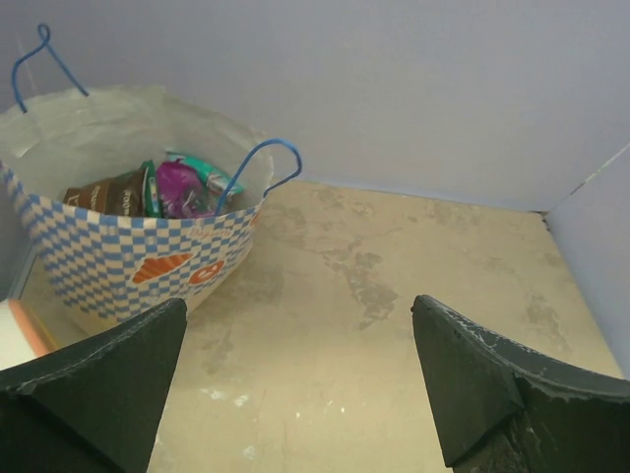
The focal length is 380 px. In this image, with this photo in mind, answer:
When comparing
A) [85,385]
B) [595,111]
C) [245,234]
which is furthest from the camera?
[595,111]

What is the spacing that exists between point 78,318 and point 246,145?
312mm

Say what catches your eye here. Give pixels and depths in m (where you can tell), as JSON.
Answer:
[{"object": "blue cord handles", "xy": [279, 142]}, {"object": "paper bag", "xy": [118, 255], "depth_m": 0.391}]

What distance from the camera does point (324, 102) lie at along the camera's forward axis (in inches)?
28.00

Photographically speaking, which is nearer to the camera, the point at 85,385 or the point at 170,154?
the point at 85,385

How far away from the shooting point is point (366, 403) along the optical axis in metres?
0.607

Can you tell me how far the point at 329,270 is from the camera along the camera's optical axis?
731 mm

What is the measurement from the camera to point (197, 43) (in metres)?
0.603

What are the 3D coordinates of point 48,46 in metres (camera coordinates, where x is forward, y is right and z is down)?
(0.562, -0.403, -0.286)

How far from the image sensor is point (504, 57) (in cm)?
67.1

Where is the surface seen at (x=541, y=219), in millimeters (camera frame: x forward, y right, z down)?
(1013, 592, -55)

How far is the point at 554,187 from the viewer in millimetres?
973

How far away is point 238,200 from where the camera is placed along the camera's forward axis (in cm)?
58.2

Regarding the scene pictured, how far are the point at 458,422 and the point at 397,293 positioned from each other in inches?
25.71

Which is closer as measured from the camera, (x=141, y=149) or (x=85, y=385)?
(x=85, y=385)

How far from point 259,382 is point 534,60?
2.387 feet

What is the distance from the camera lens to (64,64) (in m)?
0.595

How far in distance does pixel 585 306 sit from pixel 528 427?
0.992 meters
